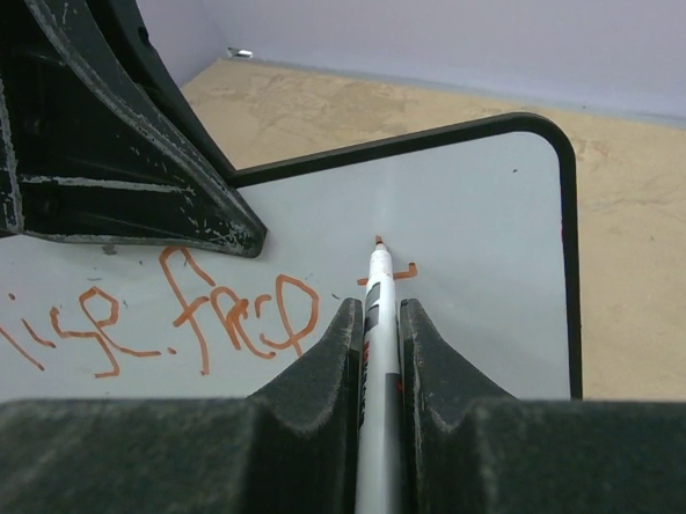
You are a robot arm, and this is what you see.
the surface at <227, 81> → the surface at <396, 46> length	26.3 centimeters
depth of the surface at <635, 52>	45.4 centimeters
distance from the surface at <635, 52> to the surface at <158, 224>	47.3 centimeters
